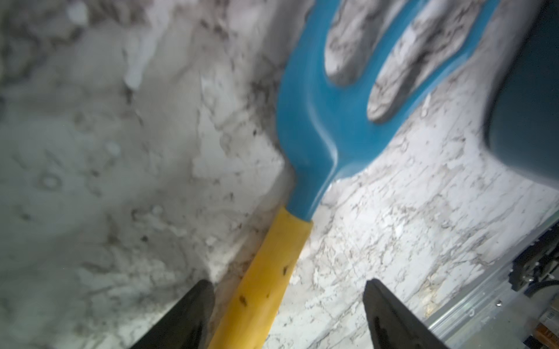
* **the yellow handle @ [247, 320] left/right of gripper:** Left.
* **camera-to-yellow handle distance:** 8.2 cm.
